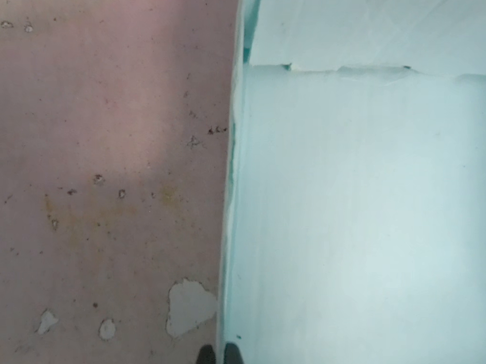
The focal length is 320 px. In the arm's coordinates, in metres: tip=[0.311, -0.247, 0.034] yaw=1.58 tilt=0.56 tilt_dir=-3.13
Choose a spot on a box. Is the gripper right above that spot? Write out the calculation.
Box: pixel (454, 284)
Where the gripper would land: (213, 324)
Error right in the image: about 0.089 m
Error up in the image: about 0.014 m
Image right, in the arm's axes = (cos(yaw), sin(yaw)) = (cos(1.58), sin(1.58)) = (-0.009, 1.000)
Image up, in the arm's axes = (-sin(yaw), cos(yaw)) = (-1.000, -0.009)
Move = error right * image right + error up * image up = 0.089 * (-0.009, 1.000) + 0.014 * (-1.000, -0.009) = (-0.015, 0.089) m
Goal = tip + move = (0.311, -0.247) + (-0.015, 0.089) = (0.296, -0.158) m
Distance to move = sqrt((-0.015)^2 + 0.089^2) = 0.090 m
Lined up (within 0.02 m)? 0.090 >= 0.02, so no
